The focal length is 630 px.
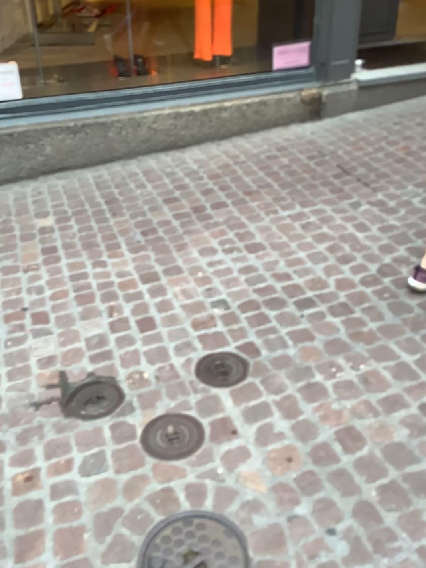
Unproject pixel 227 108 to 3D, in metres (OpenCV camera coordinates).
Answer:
(0.10, -1.20, 4.25)

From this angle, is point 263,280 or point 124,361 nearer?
point 124,361

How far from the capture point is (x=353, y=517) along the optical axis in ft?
5.89

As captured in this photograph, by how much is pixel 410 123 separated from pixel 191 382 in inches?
112

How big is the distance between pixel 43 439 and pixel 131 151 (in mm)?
2423

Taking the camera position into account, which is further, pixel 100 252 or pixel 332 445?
pixel 100 252

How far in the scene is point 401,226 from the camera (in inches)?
124

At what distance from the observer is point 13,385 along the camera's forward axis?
2.34 metres

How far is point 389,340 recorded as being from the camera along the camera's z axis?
2.43 m

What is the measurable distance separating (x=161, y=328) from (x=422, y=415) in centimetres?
104

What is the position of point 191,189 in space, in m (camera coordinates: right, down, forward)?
(-0.13, -0.55, 3.66)

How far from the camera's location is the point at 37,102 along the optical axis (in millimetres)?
3880

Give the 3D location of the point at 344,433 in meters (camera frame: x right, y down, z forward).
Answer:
(0.42, 0.47, 2.05)

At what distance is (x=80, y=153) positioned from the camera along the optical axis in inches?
157

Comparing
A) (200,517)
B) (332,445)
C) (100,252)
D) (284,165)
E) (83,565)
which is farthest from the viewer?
(284,165)

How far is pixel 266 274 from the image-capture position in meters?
2.87

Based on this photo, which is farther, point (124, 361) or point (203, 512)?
point (124, 361)

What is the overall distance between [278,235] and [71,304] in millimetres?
1085

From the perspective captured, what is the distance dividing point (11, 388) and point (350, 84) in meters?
3.32

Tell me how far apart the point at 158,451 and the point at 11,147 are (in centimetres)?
250

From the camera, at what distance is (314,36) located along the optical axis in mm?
4300

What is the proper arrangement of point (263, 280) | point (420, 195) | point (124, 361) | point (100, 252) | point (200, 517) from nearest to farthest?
point (200, 517), point (124, 361), point (263, 280), point (100, 252), point (420, 195)

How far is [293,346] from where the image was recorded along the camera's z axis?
8.03ft
